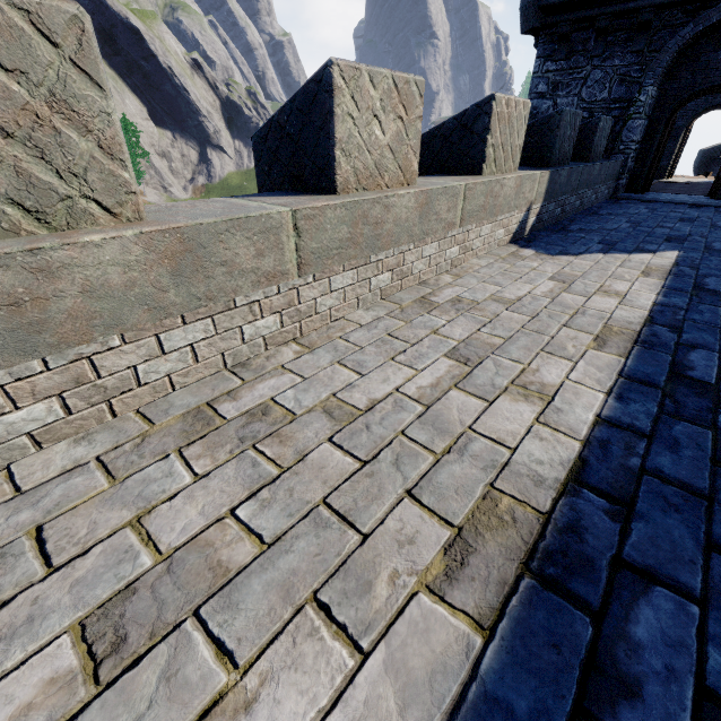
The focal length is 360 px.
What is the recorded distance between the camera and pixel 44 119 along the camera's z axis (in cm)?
176

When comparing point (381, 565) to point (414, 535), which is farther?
point (414, 535)

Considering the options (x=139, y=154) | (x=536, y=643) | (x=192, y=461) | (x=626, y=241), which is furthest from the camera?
(x=139, y=154)

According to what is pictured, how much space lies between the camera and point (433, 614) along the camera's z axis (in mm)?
1325

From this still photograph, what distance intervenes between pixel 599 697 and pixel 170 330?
2611 mm

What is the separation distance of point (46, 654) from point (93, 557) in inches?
13.1

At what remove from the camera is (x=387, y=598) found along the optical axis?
1.37 meters

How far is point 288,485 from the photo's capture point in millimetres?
1812

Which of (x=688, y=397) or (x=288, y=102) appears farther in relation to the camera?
(x=288, y=102)

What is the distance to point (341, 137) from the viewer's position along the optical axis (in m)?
3.13

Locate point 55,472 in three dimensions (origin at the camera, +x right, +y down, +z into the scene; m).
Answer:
(-1.59, 0.59, 1.89)

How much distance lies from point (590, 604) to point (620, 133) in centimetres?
1390

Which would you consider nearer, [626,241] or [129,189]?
[129,189]

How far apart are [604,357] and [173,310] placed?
321cm

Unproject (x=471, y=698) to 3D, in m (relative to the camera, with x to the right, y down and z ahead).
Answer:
(0.34, 1.05, 1.12)

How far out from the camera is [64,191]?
1907mm

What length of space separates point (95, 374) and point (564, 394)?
294 cm

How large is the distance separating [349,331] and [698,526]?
252cm

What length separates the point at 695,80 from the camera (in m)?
10.2

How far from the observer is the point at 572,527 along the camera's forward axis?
1.63 metres

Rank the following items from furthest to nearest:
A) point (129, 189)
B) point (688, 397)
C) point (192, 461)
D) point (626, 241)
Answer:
point (626, 241), point (688, 397), point (129, 189), point (192, 461)

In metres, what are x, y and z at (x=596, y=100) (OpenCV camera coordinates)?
(7.12, -7.87, 10.92)

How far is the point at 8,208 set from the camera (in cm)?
177
